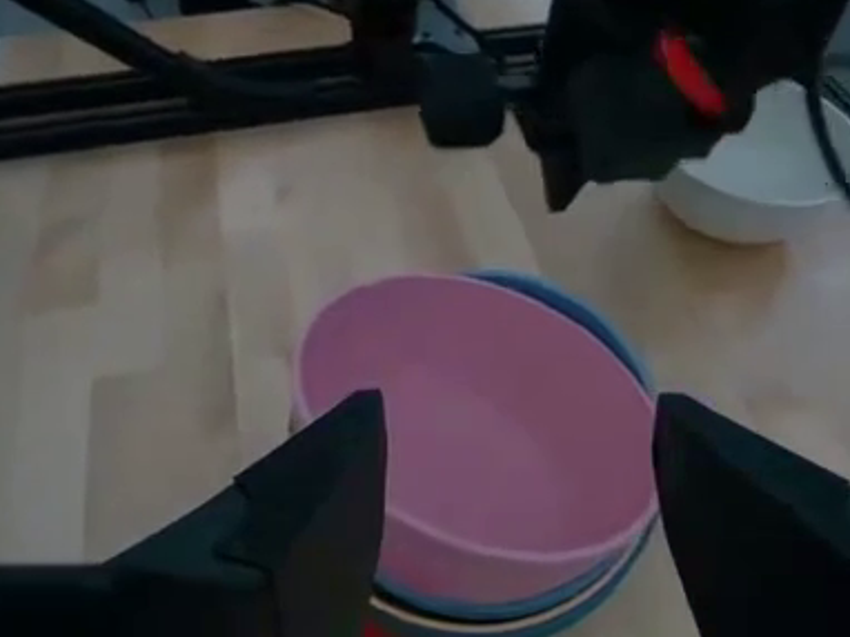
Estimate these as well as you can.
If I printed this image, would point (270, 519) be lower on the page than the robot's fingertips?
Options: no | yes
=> yes
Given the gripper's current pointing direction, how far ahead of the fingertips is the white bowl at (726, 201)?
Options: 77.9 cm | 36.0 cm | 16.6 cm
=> 36.0 cm
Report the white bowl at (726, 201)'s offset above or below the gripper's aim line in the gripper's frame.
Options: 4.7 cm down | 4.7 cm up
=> 4.7 cm down
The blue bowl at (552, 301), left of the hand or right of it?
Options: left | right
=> right
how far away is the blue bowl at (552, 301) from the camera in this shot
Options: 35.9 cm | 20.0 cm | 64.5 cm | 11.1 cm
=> 35.9 cm
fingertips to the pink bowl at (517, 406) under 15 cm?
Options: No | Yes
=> No
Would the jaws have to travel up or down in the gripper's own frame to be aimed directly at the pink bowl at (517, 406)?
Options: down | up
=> down
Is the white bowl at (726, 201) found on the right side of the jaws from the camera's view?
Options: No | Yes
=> Yes
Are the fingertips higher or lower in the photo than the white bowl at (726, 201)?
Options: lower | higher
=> lower
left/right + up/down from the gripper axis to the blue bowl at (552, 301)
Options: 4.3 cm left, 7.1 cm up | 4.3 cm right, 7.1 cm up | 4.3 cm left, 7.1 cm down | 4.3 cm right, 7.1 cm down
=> 4.3 cm right, 7.1 cm down
